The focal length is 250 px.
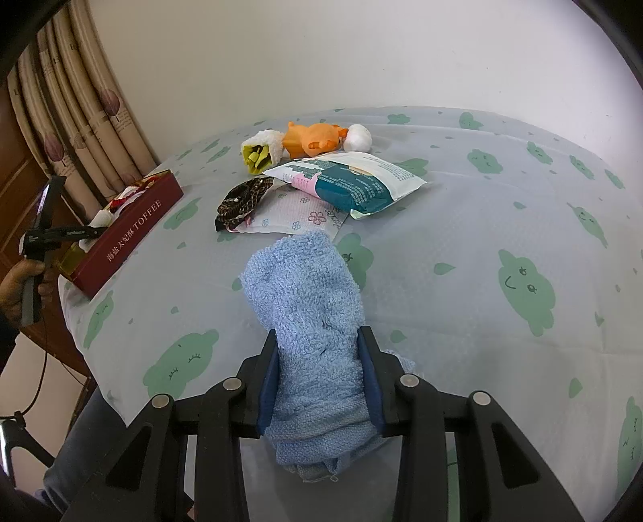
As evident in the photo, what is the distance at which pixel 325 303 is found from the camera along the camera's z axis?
11.5cm

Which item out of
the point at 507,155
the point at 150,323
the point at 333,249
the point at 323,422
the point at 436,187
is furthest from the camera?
the point at 507,155

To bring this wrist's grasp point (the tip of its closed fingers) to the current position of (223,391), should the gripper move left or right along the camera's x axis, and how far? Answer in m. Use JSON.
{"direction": "left", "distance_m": 0.033}

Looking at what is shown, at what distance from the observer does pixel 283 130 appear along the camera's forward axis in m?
0.438

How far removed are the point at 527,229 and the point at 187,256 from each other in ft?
1.011

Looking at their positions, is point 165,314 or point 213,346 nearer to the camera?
point 213,346

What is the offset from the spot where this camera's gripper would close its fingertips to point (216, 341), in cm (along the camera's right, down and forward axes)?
(-6.9, 0.8, 1.8)

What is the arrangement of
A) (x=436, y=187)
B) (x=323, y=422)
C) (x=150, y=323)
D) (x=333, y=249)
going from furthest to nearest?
(x=436, y=187) > (x=150, y=323) > (x=333, y=249) > (x=323, y=422)

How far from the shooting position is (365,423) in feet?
0.283

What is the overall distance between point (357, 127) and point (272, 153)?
0.111m

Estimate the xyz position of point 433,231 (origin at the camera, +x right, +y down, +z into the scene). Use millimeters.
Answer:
(82, -30, 167)

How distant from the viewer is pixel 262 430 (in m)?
0.065

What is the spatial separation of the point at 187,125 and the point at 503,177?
33.43 inches

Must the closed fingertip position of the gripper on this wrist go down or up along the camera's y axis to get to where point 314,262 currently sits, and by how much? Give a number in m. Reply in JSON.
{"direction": "up", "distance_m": 0.041}

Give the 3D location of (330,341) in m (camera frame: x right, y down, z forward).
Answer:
(0.004, 0.029, 0.103)

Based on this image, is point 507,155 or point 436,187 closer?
point 436,187

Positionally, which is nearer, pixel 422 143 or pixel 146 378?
pixel 146 378

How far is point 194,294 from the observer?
18.2 centimetres

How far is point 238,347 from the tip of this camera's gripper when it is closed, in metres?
0.054

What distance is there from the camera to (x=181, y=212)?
30.1cm

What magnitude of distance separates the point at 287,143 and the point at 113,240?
0.268m

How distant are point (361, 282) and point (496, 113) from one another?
45.3 cm

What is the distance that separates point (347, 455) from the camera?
0.268 feet

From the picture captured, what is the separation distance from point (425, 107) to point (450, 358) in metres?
0.454

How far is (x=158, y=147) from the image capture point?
749 millimetres

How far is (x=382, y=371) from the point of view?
0.271 feet

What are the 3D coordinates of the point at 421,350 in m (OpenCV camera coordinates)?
(0.051, 0.040, 0.115)
